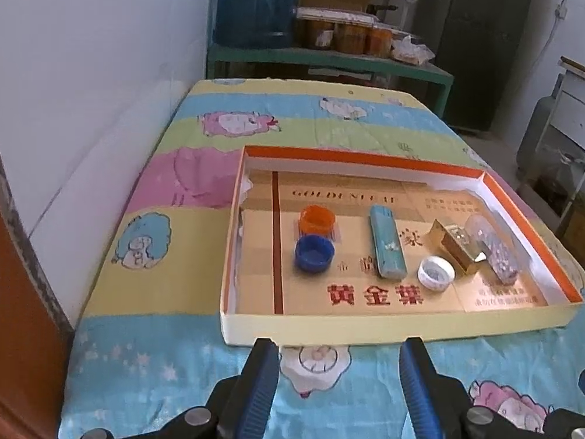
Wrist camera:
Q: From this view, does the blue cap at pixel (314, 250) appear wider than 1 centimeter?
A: Yes.
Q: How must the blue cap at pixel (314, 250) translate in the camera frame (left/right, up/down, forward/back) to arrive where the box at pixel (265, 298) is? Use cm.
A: 3.3 centimeters to the left; 3.5 centimeters down; 3.7 centimeters back.
